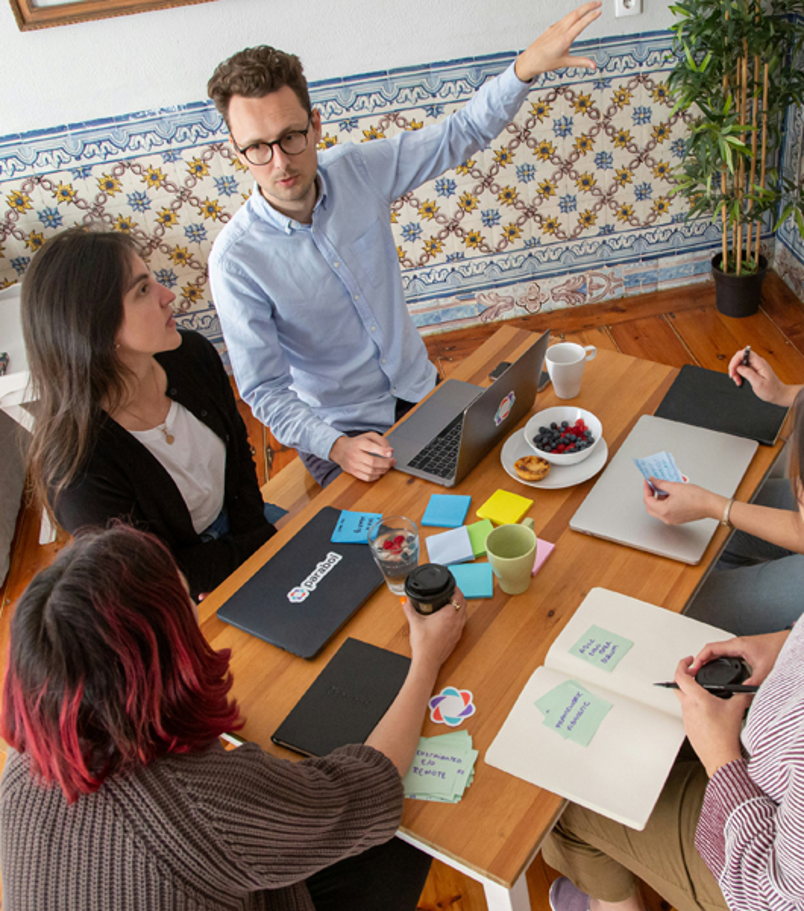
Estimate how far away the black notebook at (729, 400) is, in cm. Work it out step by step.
Opposite edges: (669, 389), (784, 419)
True size ≈ 24.1 cm
Size in pixels = √((784 − 669)² + (419 − 389)²) = 119 px
Focal length ≈ 770 px
Distance = focal length × true size / size in pixels = 770 × 24.1 / 119 = 155.9 cm
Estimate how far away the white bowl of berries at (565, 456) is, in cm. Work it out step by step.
Opposite edges: (523, 434), (602, 434)
True size ≈ 15.4 cm
Size in pixels = 602 − 523 = 79 px
Distance = focal length × true size / size in pixels = 770 × 15.4 / 79 = 150.1 cm
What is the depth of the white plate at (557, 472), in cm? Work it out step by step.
Opposite edges: (500, 454), (604, 466)
True size ≈ 19.9 cm
Size in pixels = √((604 − 500)² + (466 − 454)²) = 105 px
Distance = focal length × true size / size in pixels = 770 × 19.9 / 105 = 145.9 cm
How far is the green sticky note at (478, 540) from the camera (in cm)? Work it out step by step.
Opposite edges: (476, 521), (485, 554)
True size ≈ 6.0 cm
Size in pixels = √((485 − 476)² + (554 − 521)²) = 34 px
Distance = focal length × true size / size in pixels = 770 × 6.0 / 34 = 135.9 cm
